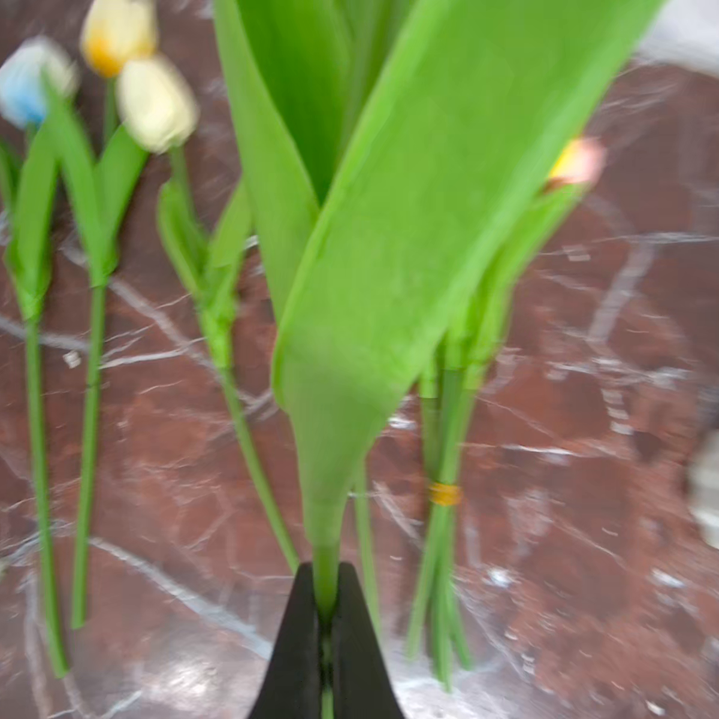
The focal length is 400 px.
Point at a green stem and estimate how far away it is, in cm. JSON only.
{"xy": [30, 323], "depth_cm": 23.0}
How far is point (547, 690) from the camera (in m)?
0.244
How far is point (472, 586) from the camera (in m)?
0.245
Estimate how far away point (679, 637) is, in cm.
25.6
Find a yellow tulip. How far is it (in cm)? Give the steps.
Location: (118, 31)
Endpoints: (81, 38), (157, 38)
Size in the image = 157 - 81 = 76 px
Physical size ≈ 4.1 cm
Distance = focal length * physical size / size in the image = 400 * 4.1 / 76 = 21.6 cm
